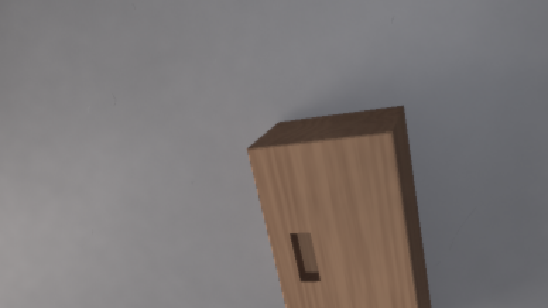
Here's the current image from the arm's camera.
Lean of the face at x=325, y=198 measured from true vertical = 90°
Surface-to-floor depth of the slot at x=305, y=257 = 0.7 centimeters
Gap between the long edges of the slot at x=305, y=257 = 0.8 centimeters
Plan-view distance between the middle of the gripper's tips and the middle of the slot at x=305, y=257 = 1.1 centimeters
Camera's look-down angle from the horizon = 63°
